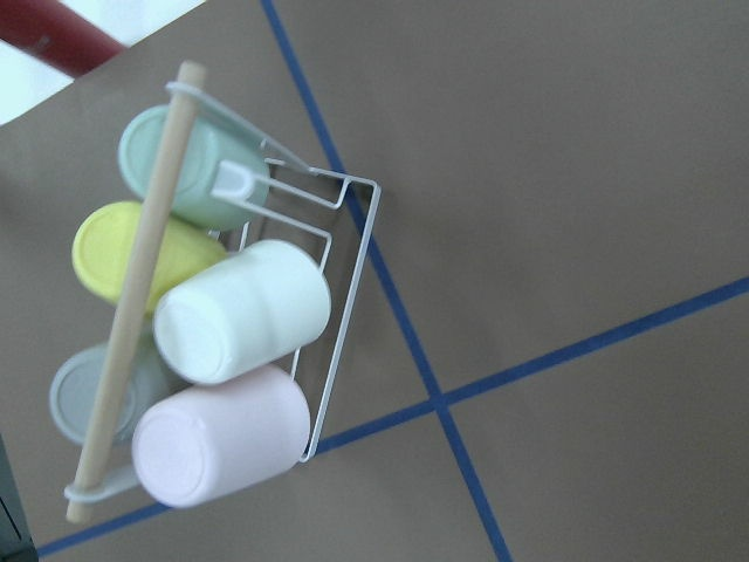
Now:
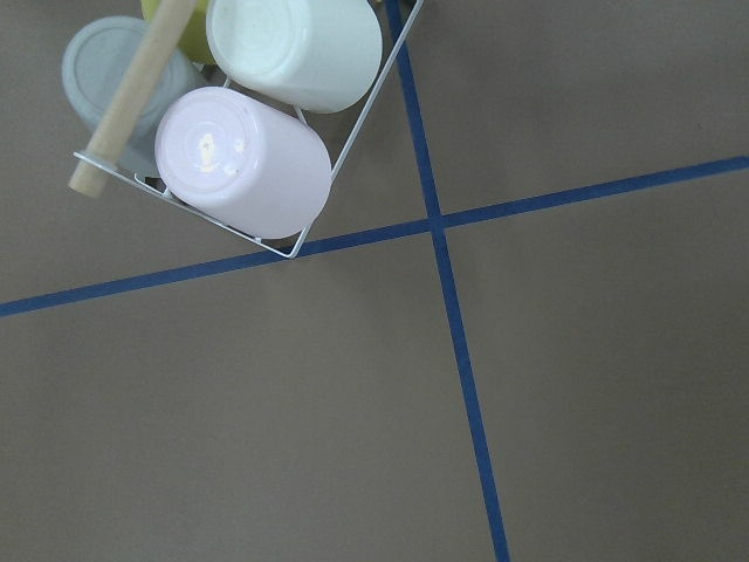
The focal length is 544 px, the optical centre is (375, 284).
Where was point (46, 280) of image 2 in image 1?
[114, 506]
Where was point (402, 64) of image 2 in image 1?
[373, 257]
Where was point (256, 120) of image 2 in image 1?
[204, 429]
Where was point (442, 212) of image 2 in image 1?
[443, 390]
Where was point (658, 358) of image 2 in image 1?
[706, 513]
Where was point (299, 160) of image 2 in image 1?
[260, 434]
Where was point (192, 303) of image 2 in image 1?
[233, 513]
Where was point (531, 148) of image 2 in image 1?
[517, 310]
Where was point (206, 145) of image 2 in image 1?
[169, 458]
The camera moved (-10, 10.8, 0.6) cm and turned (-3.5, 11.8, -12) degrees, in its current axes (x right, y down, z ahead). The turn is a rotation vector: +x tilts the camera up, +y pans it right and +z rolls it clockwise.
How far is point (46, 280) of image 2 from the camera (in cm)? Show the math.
In image 1: (114, 506)
Lens distortion: small
Corrected for the turn = (114, 506) rotated by (3.5, -11.8, 12) degrees = (-78, 419)
Parallax in y = 419 − 280 = 139 px
Pixels from centre = 419 − 284 = 135 px
Depth = (focal length × move down − pixels from centre × move ahead) ÷ parallax = (544 × 10.8 − 135 × 0.6) ÷ 139 = (5875.2 − 81) ÷ 139 = 5794.2 ÷ 139 = 41.7 cm
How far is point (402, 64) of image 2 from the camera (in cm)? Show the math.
In image 1: (373, 257)
Lens distortion: small
Corrected for the turn = (373, 257) rotated by (3.5, -11.8, 12) degrees = (269, 211)
Parallax in y = 211 − 64 = 147 px
Pixels from centre = 211 − 284 = -73 px
Depth = (focal length × move down − pixels from centre × move ahead) ÷ parallax = (544 × 10.8 − (-73) × 0.6) ÷ 147 = (5875.2 − (-43.8)) ÷ 147 = 5919 ÷ 147 = 40.3 cm
